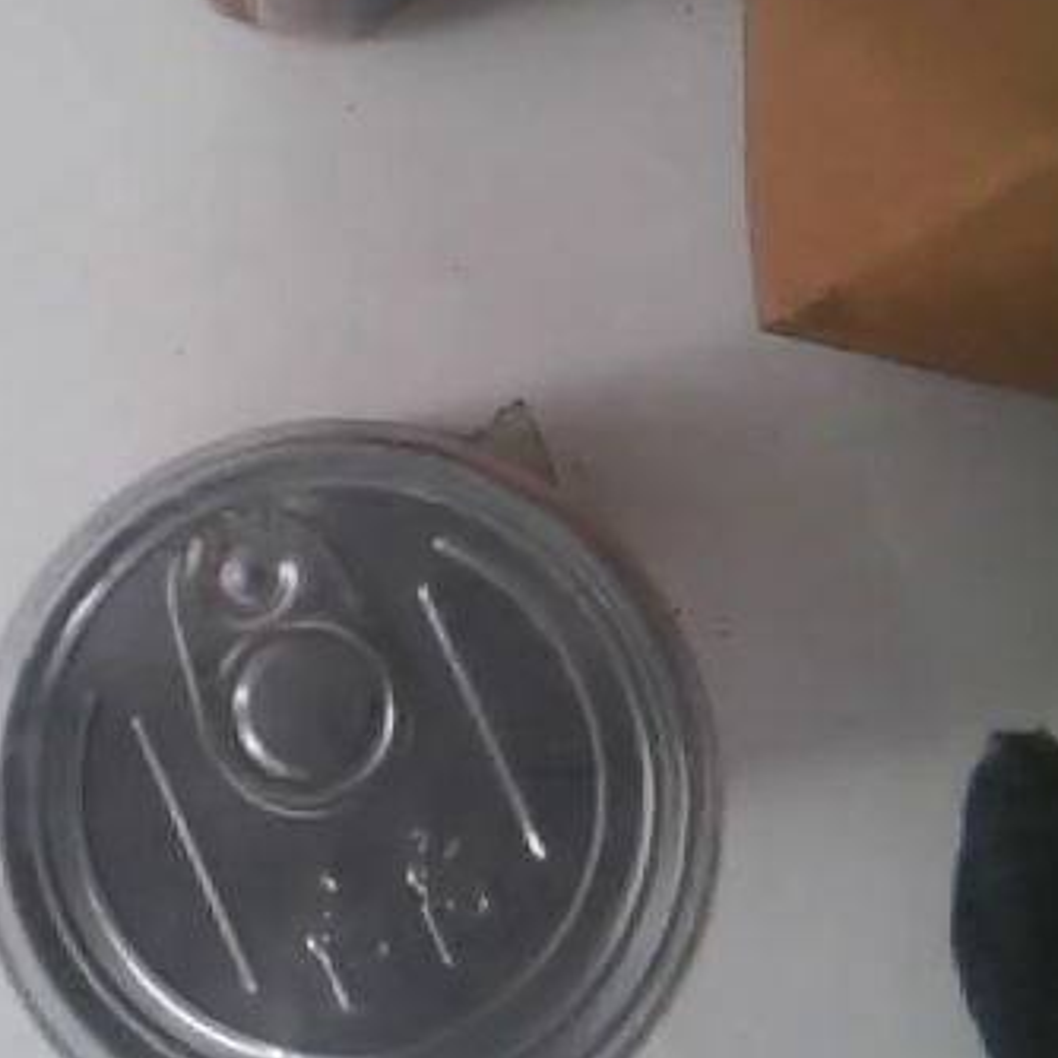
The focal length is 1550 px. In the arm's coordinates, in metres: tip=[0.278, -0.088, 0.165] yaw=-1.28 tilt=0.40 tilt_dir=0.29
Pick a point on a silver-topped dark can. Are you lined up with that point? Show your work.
Silver-topped dark can: at (343, 803)
Spot straight below the gripper: (352, 773)
Gap right in the image ≈ -0.001 m
Gap up in the image ≈ -0.003 m
Image right, in the arm's axes = (cos(yaw), sin(yaw)) = (cos(-1.28), sin(-1.28)) = (0.287, -0.958)
Image up, in the arm's axes = (-sin(yaw), cos(yaw)) = (0.958, 0.287)
Move = gap right × image right + gap up × image up = -0.001 × (0.287, -0.958) + (-0.003) × (0.958, 0.287) = (-0.003, 0.000) m
New position = tip + move = (0.278, -0.088) + (-0.003, 0.000) = (0.275, -0.088) m
Distance to move = √((-0.003)² + 0.000²) = 0.003 m
Lined up (within 0.02 m)? 0.003 < 0.02, so yes
